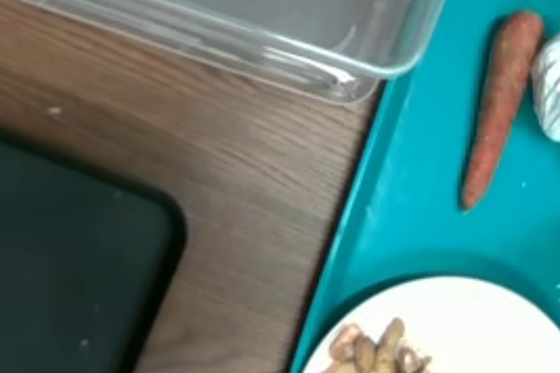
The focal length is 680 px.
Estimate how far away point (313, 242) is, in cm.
41.4
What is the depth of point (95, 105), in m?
0.398
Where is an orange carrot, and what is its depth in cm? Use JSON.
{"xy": [523, 28], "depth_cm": 40.9}
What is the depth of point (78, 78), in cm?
39.7
